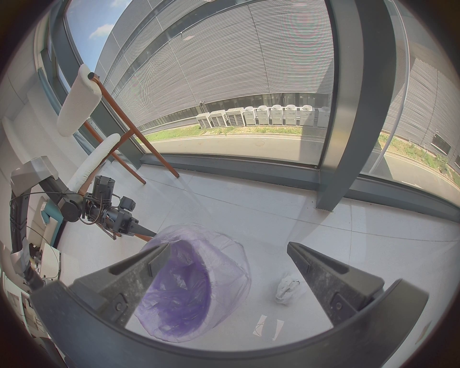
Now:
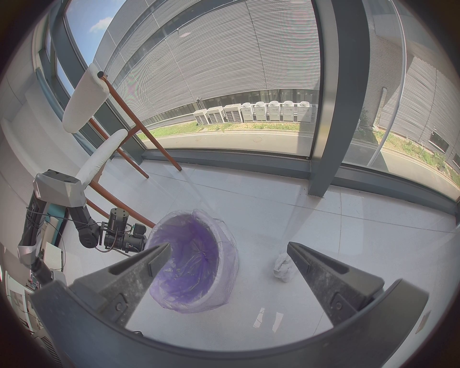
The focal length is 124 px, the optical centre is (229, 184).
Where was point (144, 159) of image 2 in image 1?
[142, 163]
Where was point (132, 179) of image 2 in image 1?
[130, 184]
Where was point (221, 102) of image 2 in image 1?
[224, 105]
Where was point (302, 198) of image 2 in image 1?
[309, 212]
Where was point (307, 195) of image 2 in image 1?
[315, 209]
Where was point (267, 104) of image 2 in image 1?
[270, 108]
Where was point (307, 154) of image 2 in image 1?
[316, 163]
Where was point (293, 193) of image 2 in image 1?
[299, 206]
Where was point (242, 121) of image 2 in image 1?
[245, 125]
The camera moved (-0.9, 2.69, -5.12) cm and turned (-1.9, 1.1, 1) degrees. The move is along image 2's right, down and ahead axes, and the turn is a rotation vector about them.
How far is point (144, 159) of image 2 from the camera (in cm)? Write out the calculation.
In image 1: (142, 163)
Lens distortion: too large to triangulate
Depth ≈ 111.9 cm
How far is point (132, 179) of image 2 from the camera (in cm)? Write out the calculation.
In image 1: (130, 184)
Lens distortion: too large to triangulate
Depth ≈ 98.4 cm
